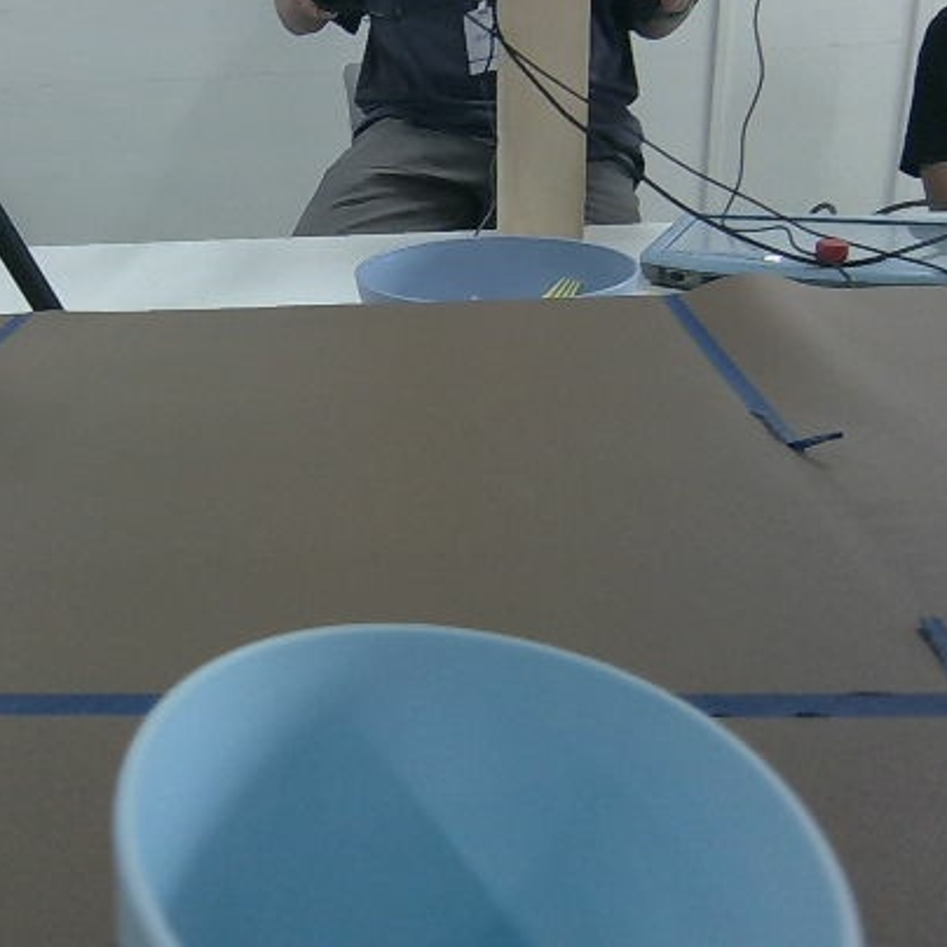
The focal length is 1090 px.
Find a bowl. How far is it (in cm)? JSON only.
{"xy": [477, 268], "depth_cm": 84.0}
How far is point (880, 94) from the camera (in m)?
2.42
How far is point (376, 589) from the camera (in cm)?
35.8
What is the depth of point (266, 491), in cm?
43.1
